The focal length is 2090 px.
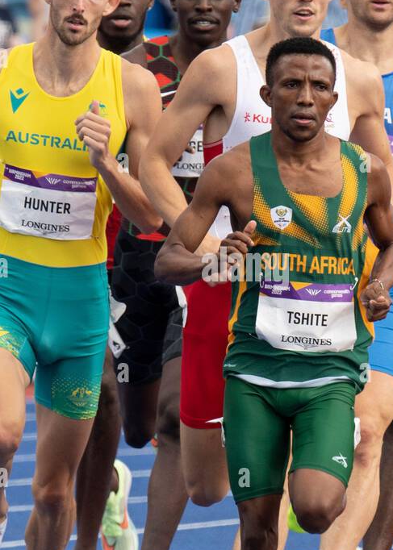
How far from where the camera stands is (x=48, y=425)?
7.46 meters

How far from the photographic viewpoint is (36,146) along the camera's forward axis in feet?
24.5

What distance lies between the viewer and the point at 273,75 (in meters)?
6.75

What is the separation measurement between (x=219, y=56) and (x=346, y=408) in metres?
1.39

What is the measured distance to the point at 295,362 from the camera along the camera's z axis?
677 cm

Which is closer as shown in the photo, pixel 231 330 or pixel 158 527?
pixel 231 330

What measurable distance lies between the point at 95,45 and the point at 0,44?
8.66m

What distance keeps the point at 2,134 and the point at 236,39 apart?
90 centimetres

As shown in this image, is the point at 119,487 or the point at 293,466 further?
the point at 119,487

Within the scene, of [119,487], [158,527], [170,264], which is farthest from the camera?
[119,487]

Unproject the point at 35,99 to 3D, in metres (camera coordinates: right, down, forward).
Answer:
(-0.57, -0.63, 7.49)

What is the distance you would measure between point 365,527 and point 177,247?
1782 mm

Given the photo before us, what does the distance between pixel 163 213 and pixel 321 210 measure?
703 mm

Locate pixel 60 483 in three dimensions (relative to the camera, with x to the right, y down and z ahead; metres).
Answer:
(-0.48, 0.74, 7.42)

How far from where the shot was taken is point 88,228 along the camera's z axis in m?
7.56

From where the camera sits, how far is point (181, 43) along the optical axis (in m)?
8.75

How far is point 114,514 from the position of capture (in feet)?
31.5

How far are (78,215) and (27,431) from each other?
23.3 ft

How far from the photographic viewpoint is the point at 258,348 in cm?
679

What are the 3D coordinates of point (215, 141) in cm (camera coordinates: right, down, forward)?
(7, -48, 744)

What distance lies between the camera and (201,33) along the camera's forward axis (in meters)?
8.64

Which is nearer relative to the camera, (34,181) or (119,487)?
(34,181)

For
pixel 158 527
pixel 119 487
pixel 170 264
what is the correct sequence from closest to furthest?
1. pixel 170 264
2. pixel 158 527
3. pixel 119 487
